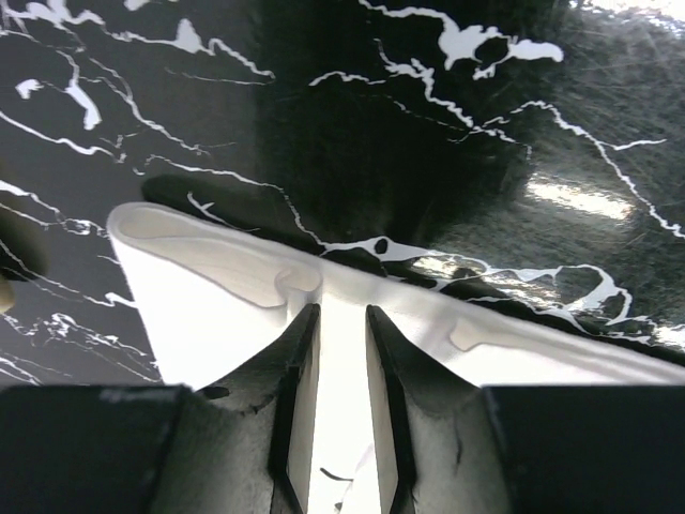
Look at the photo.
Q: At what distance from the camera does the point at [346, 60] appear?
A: 103mm
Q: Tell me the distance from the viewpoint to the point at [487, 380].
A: 160mm
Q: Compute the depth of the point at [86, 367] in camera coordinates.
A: 290mm
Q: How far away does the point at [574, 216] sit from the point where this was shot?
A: 114mm
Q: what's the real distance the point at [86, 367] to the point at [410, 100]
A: 295mm
